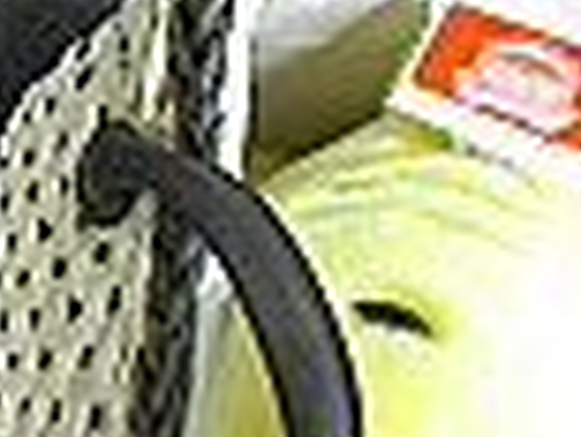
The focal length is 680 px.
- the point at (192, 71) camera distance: 0.164 m.
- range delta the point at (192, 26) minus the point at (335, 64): -0.070 m.
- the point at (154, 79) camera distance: 0.168 m.
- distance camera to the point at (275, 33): 0.223 m.
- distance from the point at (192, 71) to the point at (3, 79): 0.173 m.
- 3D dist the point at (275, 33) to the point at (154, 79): 0.067 m.
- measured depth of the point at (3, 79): 0.296 m.
